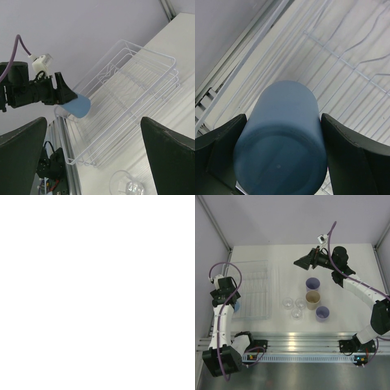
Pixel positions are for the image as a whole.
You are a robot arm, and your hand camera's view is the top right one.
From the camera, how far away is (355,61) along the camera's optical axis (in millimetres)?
274

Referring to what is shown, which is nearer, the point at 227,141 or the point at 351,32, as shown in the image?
the point at 227,141

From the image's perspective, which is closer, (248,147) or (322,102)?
(248,147)

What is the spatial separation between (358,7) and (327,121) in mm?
237

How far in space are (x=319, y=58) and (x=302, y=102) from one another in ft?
0.556

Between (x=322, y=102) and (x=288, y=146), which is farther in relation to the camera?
(x=322, y=102)

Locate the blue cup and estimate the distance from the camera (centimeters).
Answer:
[282, 138], 9.2 centimeters

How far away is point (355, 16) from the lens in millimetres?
270

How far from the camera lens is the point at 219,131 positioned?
9.8 cm

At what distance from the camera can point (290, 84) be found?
179 millimetres

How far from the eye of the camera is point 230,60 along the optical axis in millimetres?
329

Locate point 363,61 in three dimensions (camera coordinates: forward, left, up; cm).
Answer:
(27.3, -11.8, 6.0)

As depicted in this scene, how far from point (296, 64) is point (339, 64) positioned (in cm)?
7.4

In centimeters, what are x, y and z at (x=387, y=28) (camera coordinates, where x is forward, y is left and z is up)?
(26.7, -15.4, 11.2)

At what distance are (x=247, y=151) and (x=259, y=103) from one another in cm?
4.7

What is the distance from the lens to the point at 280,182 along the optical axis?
9.5 cm

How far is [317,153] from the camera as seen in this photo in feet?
0.307

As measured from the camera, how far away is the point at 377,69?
271 millimetres
